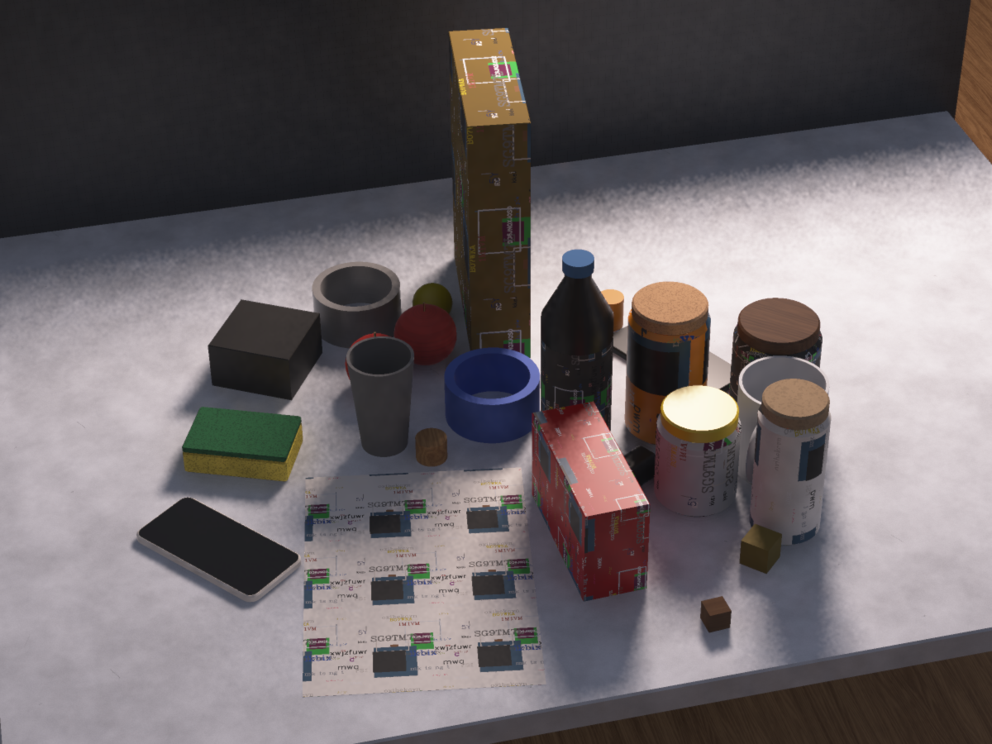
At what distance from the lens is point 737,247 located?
2384mm

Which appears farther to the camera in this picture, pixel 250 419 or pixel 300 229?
pixel 300 229

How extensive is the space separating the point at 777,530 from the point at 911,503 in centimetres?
15.1

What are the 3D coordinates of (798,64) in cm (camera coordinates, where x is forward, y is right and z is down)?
(253.4, 36.0, -36.6)

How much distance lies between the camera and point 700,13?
2461 mm

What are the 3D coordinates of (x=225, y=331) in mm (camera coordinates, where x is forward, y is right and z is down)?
(2174, -277, -41)

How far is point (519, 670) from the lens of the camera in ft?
6.070

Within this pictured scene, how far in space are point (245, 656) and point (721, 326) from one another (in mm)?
674

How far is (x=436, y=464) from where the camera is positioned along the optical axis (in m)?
2.077

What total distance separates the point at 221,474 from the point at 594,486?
0.395 m

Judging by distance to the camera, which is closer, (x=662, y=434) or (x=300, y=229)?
(x=662, y=434)

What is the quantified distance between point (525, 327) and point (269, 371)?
0.877 ft

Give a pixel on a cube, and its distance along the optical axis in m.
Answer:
(715, 614), 1.875 m

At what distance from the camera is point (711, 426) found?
1955 mm

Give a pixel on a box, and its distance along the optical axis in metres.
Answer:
[265,349], 2.149 metres

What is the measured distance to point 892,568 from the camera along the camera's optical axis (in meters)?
1.952

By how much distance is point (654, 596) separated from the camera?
75.79 inches

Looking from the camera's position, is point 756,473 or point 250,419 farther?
point 250,419

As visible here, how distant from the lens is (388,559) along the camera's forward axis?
1.969m
